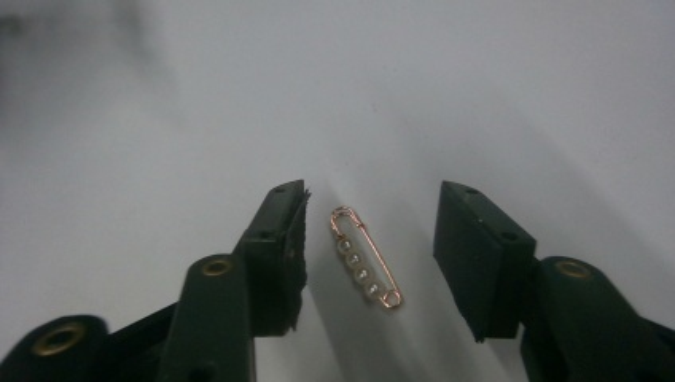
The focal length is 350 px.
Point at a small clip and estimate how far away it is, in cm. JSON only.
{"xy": [390, 296], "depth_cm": 10.9}
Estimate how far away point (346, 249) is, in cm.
11.8
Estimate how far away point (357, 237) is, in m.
0.120
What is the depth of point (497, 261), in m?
0.067
